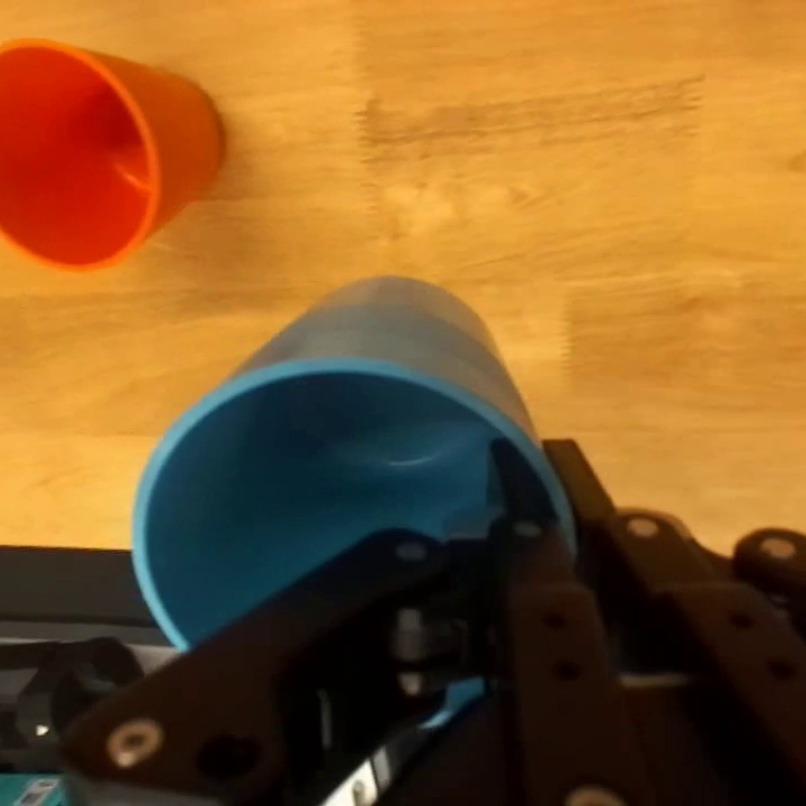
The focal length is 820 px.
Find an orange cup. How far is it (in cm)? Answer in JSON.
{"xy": [62, 158], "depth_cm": 34.2}
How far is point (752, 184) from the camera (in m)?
0.321
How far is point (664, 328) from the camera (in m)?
0.352
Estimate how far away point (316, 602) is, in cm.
10.6
